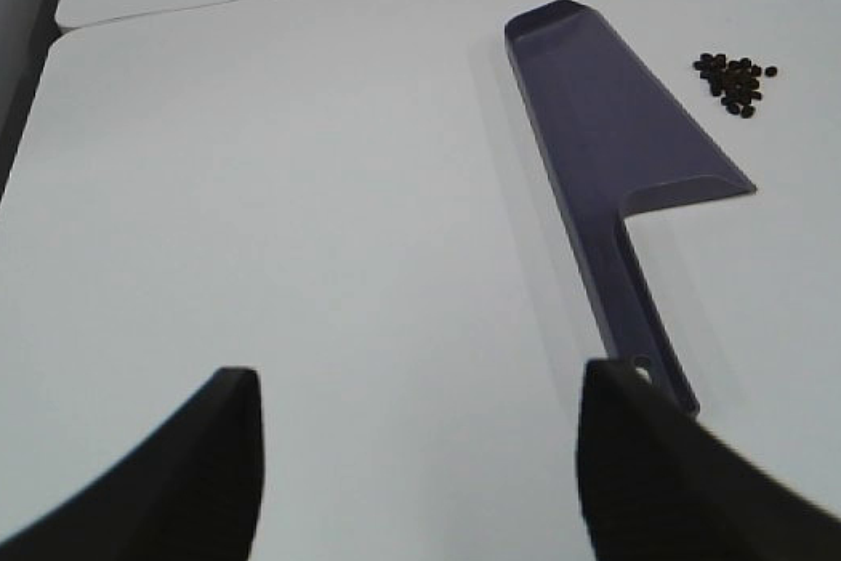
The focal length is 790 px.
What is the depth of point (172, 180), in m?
0.547
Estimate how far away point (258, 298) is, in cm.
46.9
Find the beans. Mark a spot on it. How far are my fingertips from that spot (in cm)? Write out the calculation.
Where the fingertips would meet: at (414, 420), depth ≈ 12.1 cm
Beans: at (736, 82), depth ≈ 54.7 cm
Ahead = object depth − fingertip depth = 54.7 − 12.1 = 42.6 cm
Right of the fingertips ≈ 22.1 cm
Down from the fingertips ≈ -12.1 cm
Total distance = √(ahead² + right² + down²) = √(42.6² + 22.1² + (-12.1)²) = 49.5 cm
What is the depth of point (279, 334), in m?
0.451
